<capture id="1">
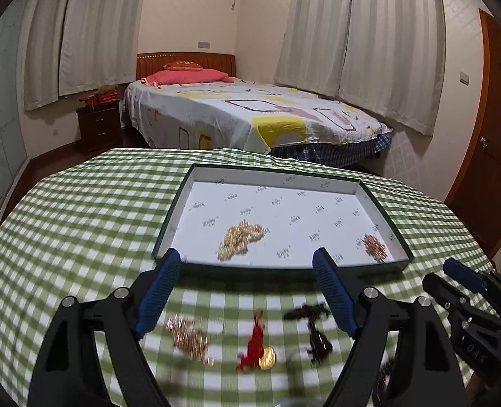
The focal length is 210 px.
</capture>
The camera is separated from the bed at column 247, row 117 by 54 cm.
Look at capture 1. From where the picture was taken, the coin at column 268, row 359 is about 14 cm away.
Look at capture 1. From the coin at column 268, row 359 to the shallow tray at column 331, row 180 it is 32 cm.
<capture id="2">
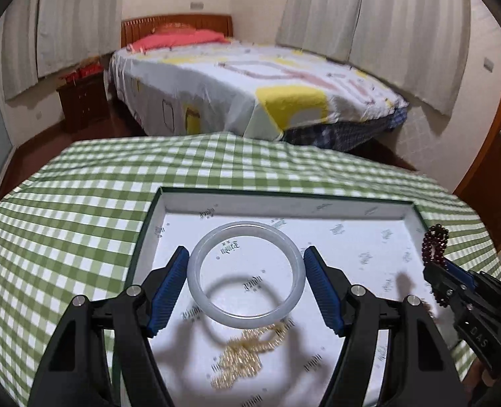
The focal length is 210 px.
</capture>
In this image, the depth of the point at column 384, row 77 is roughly 102 cm.
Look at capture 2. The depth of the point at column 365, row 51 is 103 cm.
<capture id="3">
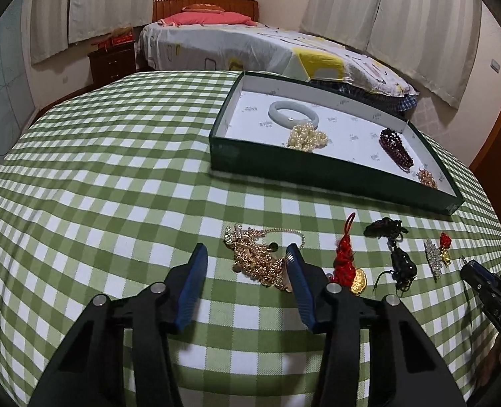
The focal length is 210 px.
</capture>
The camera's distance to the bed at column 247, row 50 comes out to 49 cm.
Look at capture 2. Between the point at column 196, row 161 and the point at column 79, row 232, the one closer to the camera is the point at column 79, row 232.
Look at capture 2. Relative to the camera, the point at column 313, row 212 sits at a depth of 23 cm.
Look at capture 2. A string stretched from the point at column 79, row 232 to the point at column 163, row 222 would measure 11 cm.
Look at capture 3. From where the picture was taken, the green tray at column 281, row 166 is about 16 cm away.
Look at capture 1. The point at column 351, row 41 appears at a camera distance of 118 cm.
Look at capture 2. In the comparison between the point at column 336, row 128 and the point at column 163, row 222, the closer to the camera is the point at column 163, row 222.
